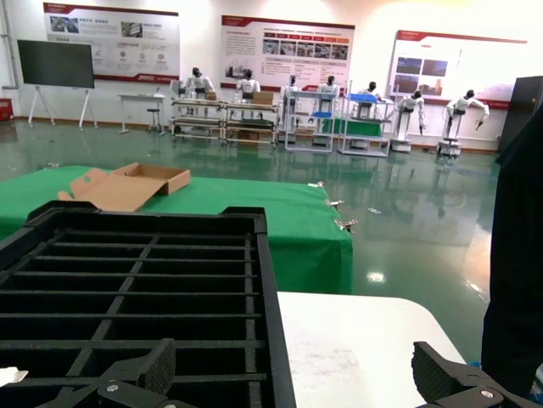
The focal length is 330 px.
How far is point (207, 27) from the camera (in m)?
7.551
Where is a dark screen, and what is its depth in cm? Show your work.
Position in the image: (55, 64)
Edge pixels: (21, 61), (92, 66)
Size in pixels = sqrt((92 - 21)^2 + (66 - 61)^2) = 71 px
Real size: about 142.5 cm
Depth = focal length * real size / size in pixels = 330 * 142.5 / 71 = 662.3 cm
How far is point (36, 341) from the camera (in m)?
0.289
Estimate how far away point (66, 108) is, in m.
7.743
